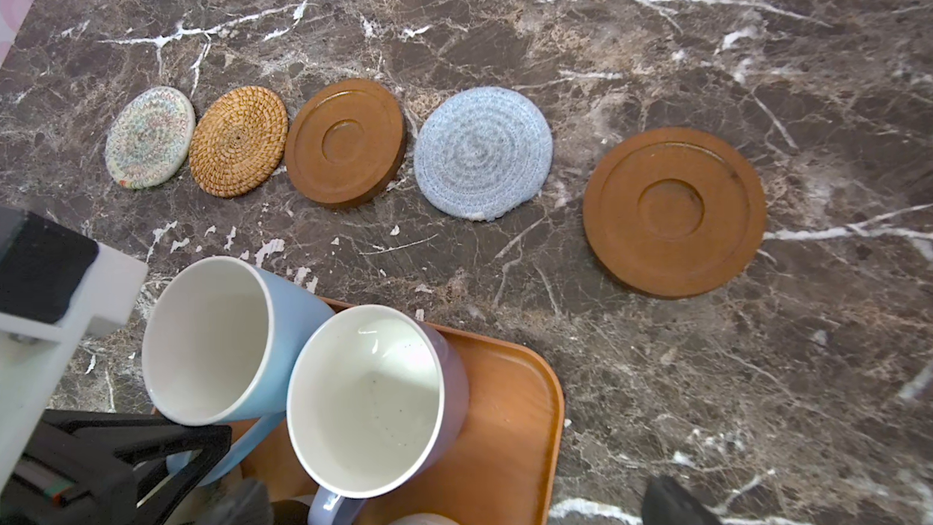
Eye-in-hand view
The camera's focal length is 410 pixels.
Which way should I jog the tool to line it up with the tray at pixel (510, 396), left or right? Right
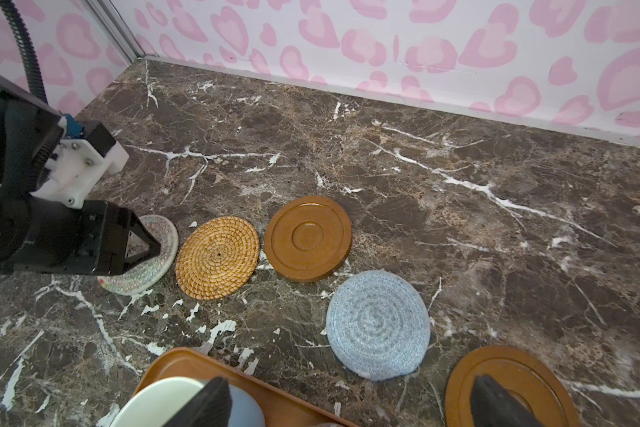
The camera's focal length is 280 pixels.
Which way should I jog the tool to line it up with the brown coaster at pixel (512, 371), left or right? Right
